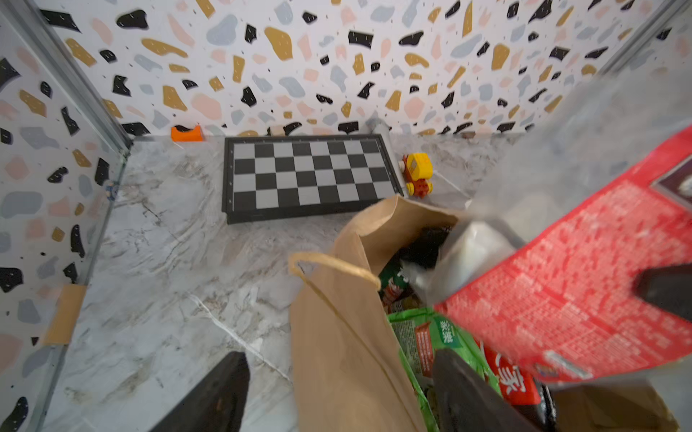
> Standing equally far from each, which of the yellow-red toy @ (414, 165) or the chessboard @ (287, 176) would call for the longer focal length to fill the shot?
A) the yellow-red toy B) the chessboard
A
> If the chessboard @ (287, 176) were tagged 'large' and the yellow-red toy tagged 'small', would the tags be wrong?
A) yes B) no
B
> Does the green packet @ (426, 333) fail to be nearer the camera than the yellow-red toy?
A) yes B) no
B
